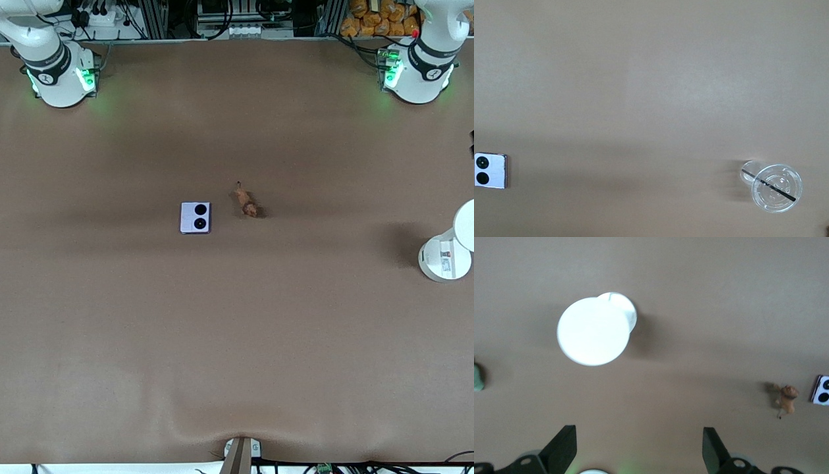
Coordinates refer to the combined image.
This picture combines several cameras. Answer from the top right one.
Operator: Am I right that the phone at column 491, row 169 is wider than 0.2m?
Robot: No
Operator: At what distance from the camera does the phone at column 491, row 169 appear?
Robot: Depth: 62.2cm.
